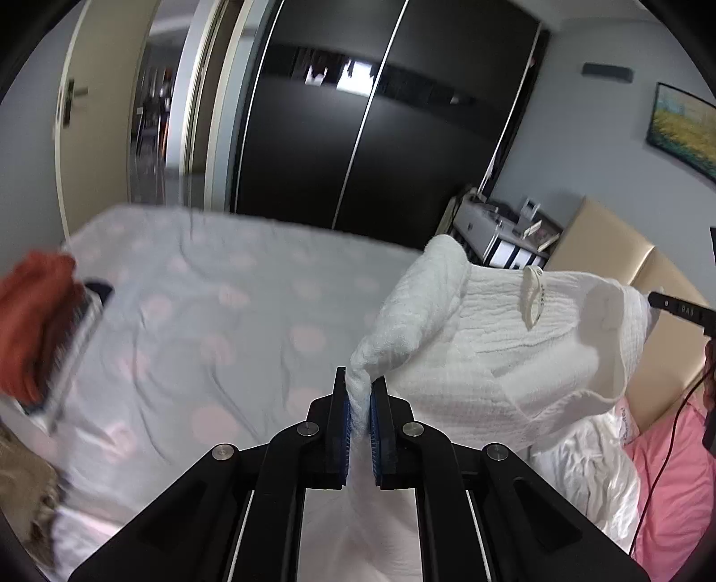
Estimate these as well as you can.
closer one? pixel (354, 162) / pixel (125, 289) Pixel (125, 289)
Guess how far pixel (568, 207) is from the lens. 1.09 meters
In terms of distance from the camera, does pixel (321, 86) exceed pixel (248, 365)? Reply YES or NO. YES
